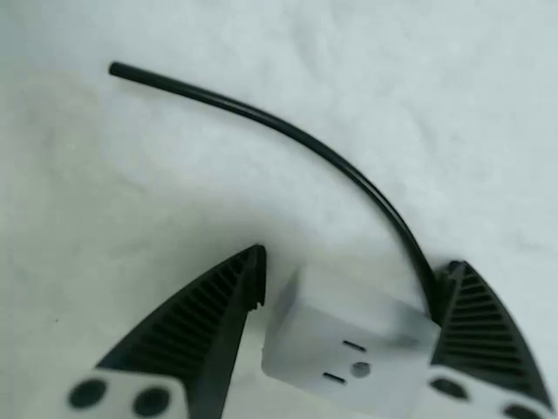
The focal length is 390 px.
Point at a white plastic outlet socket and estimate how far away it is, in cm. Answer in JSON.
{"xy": [345, 342], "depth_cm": 10.6}
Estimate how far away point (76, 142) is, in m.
0.113
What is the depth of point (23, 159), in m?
0.116
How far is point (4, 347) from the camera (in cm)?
14.3
